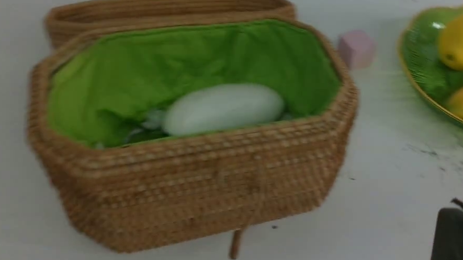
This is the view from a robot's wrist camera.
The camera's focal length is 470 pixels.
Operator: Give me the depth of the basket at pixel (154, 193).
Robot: around 371 millimeters
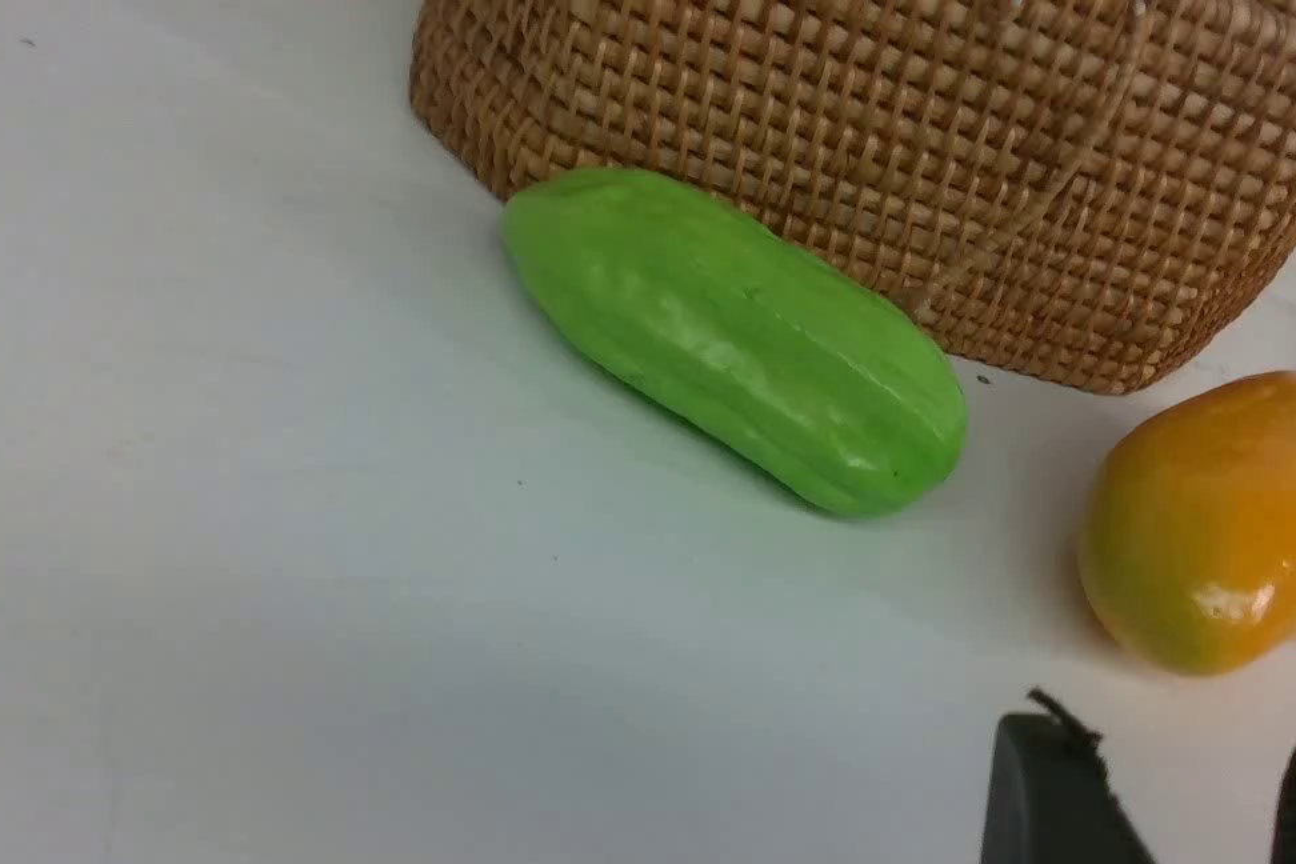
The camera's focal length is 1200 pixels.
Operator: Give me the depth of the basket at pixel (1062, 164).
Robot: around 300 millimeters
